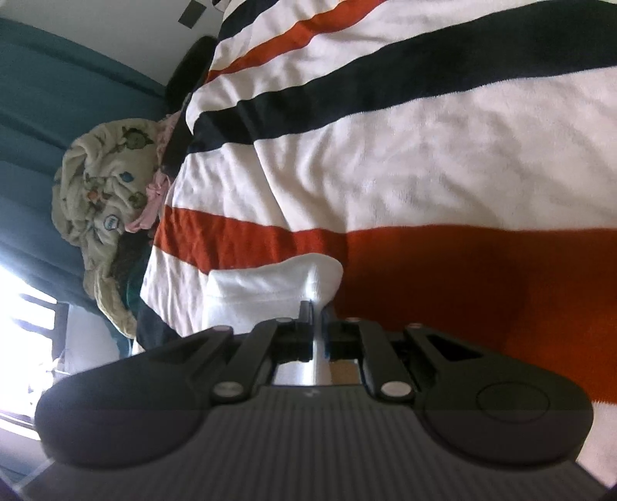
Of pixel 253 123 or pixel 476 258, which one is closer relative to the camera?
pixel 476 258

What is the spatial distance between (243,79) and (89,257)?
1209mm

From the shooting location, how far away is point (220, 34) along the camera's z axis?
62.5cm

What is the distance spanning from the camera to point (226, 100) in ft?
1.49

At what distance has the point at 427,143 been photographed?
19.0 centimetres

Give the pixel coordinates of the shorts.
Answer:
(266, 292)

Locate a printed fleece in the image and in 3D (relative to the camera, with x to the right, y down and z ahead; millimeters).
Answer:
[103, 196], at (-926, -181, 1020)

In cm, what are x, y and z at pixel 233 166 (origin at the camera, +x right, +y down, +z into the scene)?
(-11.0, -9.9, 38.2)

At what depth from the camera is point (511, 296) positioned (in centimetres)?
12.7

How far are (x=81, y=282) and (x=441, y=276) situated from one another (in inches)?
64.23

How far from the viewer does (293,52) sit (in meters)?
0.39

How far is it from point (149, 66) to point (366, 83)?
5.636 feet

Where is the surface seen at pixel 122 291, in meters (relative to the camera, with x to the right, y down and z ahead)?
(-0.812, 0.228, 1.015)

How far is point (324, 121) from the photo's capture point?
0.28 meters

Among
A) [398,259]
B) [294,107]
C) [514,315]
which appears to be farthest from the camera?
[294,107]

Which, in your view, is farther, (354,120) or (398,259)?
(354,120)

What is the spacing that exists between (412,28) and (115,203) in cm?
123.6

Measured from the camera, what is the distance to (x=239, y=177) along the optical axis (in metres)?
0.36

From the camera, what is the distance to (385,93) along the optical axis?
0.23 meters
